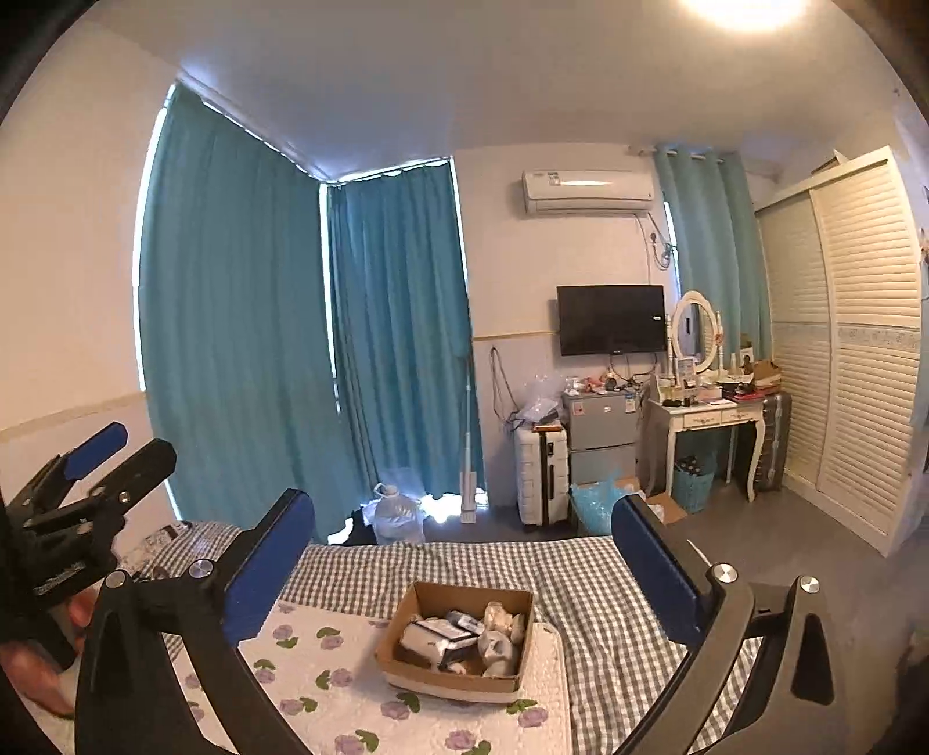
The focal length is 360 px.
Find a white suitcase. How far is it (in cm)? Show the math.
Position in the image: (540, 452)
Endpoints: (517, 476), (568, 474)
Apparent size = √((568 - 517)² + (476 - 474)²) = 51 px
Real size ≈ 28.2 cm
Distance from the camera = focal length × real size / apparent size = 360 × 28.2 / 51 = 199.1 cm
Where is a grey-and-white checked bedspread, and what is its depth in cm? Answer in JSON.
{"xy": [620, 659], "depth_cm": 42.5}
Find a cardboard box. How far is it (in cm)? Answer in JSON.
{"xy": [404, 669], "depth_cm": 39.5}
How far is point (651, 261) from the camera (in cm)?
201.0
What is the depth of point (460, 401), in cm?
236.3
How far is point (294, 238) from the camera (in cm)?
183.2
